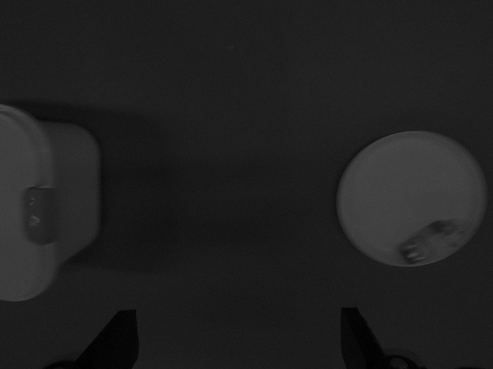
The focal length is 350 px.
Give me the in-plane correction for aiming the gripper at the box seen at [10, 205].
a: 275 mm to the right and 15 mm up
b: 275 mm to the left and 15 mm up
b
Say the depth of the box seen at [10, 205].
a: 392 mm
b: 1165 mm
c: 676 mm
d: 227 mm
a
